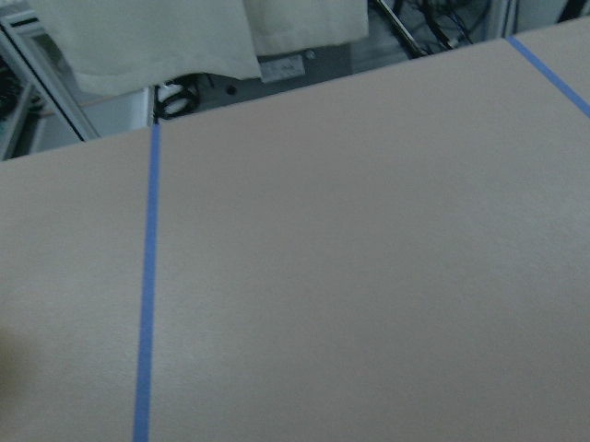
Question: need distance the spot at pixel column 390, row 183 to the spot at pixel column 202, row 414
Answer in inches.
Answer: About 10.4 inches.

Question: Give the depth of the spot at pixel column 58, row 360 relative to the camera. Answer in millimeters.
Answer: About 335 millimeters.

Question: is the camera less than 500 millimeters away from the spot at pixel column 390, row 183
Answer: Yes.

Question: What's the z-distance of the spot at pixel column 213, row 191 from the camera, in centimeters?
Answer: About 45.9 centimeters.

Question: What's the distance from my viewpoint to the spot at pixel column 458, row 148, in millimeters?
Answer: About 437 millimeters.

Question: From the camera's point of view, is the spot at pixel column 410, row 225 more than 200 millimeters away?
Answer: Yes.

